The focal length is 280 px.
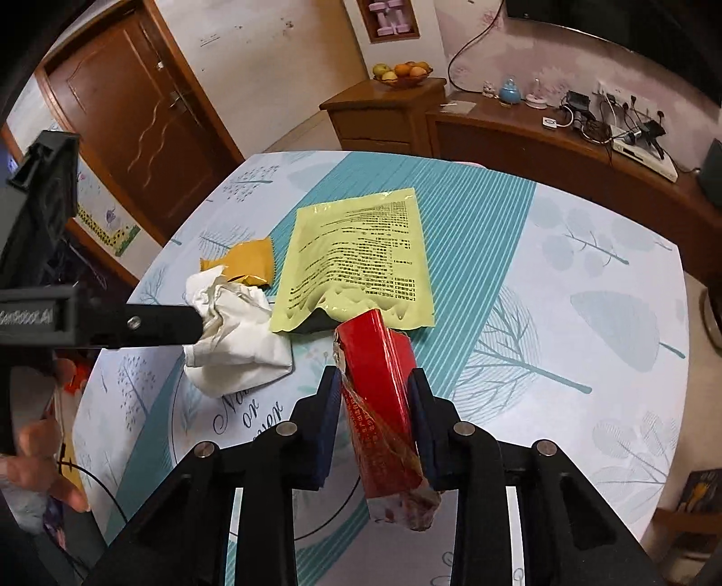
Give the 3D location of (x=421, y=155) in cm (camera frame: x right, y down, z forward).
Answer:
(21.9, -69.3, 109.6)

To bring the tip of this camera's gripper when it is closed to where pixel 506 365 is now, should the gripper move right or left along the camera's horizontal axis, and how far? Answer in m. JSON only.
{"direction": "right", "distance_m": 0.078}

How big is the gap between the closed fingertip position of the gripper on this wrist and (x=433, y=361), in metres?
0.048

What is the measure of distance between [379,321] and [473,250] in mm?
120

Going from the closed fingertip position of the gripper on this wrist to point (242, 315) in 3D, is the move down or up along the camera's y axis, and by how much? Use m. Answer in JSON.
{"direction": "up", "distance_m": 0.033}

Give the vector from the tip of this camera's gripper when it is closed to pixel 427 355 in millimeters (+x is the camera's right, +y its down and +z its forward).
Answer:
(32, -9, 35)

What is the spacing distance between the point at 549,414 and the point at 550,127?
1.176m

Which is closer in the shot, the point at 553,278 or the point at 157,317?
the point at 157,317

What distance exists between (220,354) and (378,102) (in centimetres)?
119.4

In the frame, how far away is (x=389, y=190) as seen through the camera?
0.824 ft

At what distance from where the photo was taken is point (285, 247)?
0.250 metres

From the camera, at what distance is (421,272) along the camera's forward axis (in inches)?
6.97

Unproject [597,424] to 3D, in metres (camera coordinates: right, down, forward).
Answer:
(0.132, 0.068, 0.112)

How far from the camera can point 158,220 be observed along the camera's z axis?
150.0 cm

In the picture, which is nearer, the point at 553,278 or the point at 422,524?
the point at 422,524

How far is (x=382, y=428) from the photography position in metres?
0.091

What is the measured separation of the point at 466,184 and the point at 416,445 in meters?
0.230

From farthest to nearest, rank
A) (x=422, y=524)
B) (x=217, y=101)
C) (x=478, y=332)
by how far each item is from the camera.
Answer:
(x=217, y=101), (x=478, y=332), (x=422, y=524)

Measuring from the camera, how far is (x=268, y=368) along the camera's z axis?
17.2cm

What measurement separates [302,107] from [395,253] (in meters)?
2.584

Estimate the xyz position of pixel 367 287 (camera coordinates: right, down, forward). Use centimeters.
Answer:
(-0.3, -1.3, 16.6)

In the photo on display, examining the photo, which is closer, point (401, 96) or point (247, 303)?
point (247, 303)

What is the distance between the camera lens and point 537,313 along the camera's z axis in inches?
6.16

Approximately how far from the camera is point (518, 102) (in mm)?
898

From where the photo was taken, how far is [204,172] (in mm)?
1665

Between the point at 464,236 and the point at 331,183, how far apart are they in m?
0.168

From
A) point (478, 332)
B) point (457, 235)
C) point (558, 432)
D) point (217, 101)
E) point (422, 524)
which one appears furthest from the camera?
point (217, 101)
